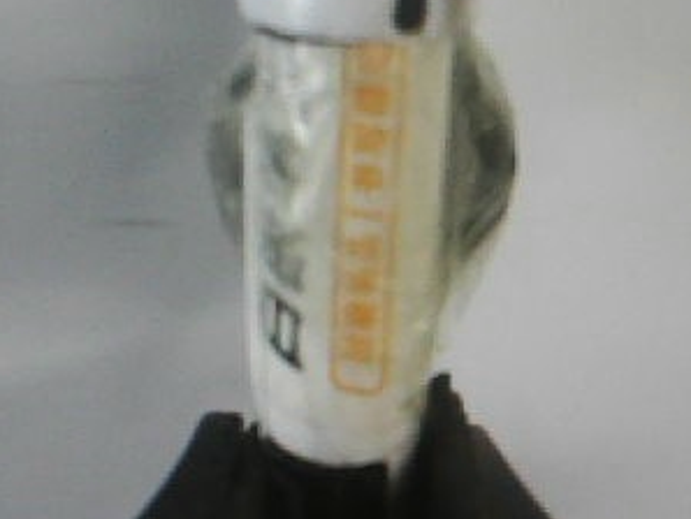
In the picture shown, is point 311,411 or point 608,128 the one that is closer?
point 311,411

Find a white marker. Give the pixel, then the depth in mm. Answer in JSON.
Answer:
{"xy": [342, 228], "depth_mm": 89}

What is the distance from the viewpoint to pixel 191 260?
171 millimetres

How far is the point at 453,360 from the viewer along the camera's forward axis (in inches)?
8.02

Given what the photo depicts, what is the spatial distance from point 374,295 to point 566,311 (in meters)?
0.113

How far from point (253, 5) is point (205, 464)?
0.044 meters

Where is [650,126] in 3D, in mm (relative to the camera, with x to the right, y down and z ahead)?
(45, -20, 167)

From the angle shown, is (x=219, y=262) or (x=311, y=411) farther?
(x=219, y=262)

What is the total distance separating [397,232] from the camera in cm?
9.0

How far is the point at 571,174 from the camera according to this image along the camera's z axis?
17.2cm

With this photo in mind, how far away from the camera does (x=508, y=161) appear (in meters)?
0.103

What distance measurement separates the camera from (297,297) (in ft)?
0.306

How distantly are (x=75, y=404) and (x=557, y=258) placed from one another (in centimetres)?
8.5

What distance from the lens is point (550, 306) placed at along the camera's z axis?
0.645ft

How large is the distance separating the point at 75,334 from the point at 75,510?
57 millimetres

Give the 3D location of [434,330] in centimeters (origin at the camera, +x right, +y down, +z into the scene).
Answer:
(0.8, 0.6, 9.9)

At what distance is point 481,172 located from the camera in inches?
3.84

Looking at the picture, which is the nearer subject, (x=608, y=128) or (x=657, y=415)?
(x=608, y=128)
